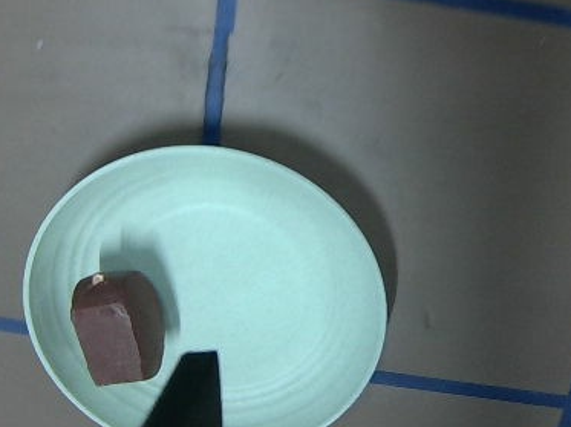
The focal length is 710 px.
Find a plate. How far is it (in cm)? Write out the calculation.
Location: (262, 271)
Endpoints: (26, 263), (383, 335)
Size in the image = √((383 - 26)² + (335 - 263)²) = 364 px
Real size ≈ 19.6 cm
Depth = focal length × real size / size in the image = 710 × 19.6 / 364 = 38.2 cm
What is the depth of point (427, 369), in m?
0.433
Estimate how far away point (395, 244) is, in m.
0.407
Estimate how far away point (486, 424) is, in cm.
44.6
